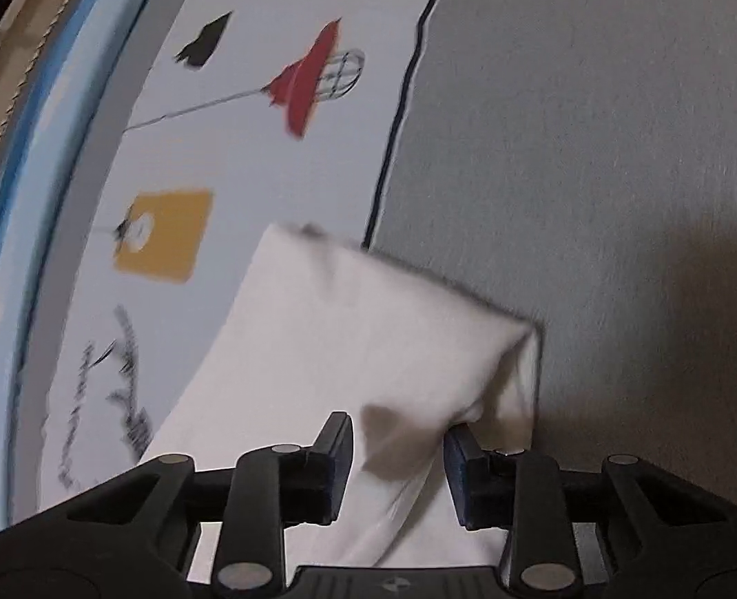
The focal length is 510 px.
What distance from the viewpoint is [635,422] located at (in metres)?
0.14

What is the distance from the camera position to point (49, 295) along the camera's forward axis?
440 mm

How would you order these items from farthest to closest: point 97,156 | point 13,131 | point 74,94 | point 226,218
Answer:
1. point 13,131
2. point 74,94
3. point 97,156
4. point 226,218

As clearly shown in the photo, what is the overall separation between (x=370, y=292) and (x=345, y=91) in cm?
11.4

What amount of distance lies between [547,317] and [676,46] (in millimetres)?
120

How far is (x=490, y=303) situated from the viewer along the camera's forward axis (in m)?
0.18

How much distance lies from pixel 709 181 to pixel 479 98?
10.2cm

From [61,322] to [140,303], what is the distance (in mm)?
153

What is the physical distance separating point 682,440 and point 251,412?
0.18 meters

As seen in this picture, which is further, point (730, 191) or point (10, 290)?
point (10, 290)

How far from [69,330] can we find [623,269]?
415mm

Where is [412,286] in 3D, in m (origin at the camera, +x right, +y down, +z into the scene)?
(0.017, -0.005, 0.197)

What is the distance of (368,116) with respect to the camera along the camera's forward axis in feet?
0.78

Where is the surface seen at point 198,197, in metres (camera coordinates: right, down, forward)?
(-0.106, -0.063, 0.306)

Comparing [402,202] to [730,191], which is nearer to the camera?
[730,191]

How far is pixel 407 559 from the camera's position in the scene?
0.568ft

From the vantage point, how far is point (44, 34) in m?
0.93

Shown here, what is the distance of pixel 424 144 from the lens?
214 mm

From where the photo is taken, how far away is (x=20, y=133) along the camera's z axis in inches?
28.75

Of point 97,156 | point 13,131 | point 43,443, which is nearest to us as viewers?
point 43,443

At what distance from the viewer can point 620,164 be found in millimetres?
162

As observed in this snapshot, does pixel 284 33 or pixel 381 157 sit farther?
pixel 284 33

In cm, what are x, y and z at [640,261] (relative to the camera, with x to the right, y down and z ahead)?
(8.8, -1.3, 15.1)
